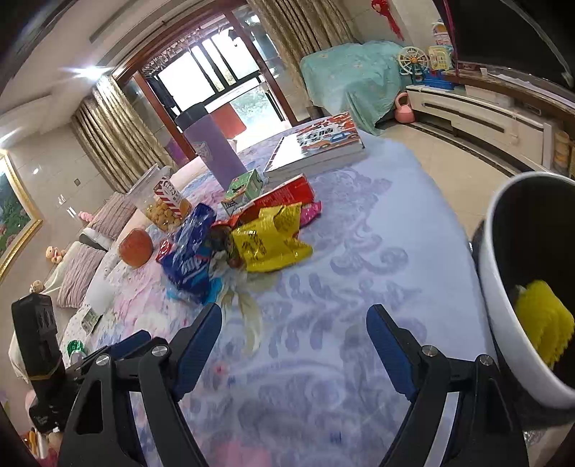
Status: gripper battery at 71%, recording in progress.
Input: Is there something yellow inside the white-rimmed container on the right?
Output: Yes, there is.
Input: Estimate the real-world distance between the spot at pixel (262, 129) and the blue bag @ (191, 255). (in m)
Output: 3.584 m
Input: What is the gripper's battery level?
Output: 71%
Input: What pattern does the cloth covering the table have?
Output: Small scattered marks
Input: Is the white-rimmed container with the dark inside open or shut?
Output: Open
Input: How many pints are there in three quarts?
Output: There are six pints in three quarts.
